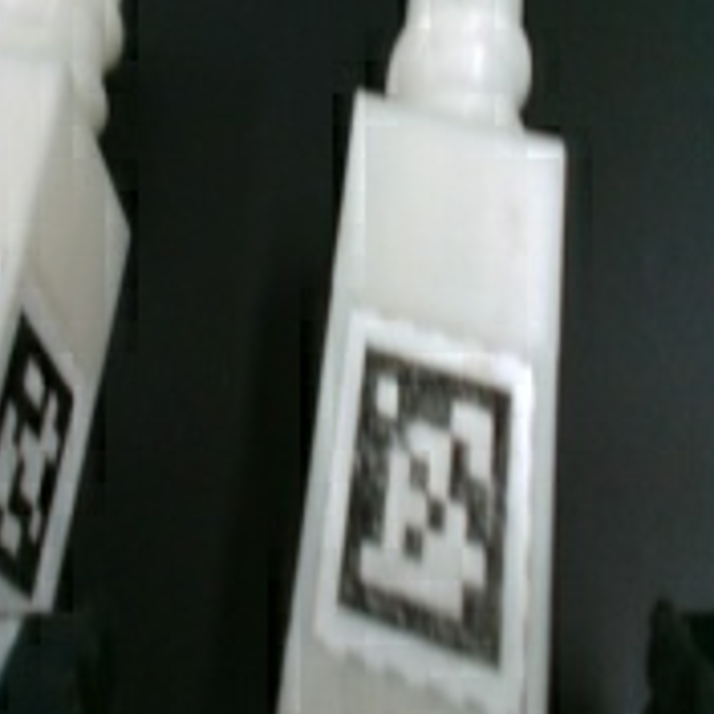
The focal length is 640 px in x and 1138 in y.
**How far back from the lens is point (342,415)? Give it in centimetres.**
8.3cm

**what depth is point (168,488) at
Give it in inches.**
4.4in

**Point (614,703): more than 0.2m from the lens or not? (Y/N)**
N

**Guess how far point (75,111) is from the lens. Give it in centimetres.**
10.0cm

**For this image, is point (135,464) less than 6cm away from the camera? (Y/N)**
N

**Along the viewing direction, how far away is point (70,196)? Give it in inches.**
4.0in

